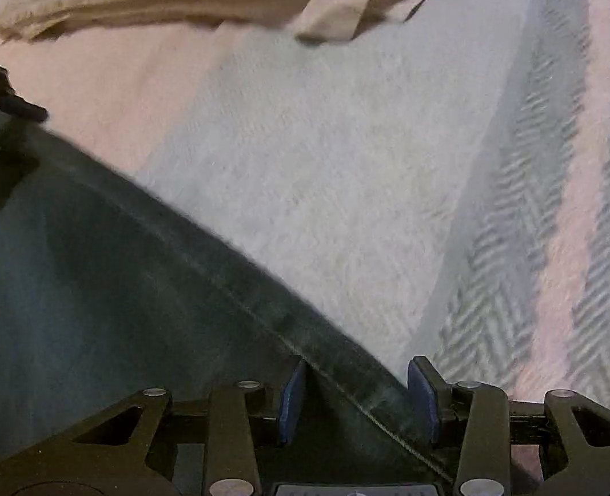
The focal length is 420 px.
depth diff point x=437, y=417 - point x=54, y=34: -39.2cm
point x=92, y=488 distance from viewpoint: 5.3cm
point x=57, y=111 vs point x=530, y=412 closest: Point x=530, y=412
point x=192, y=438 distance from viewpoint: 8.6cm
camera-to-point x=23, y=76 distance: 44.3cm
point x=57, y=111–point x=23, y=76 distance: 18.0cm
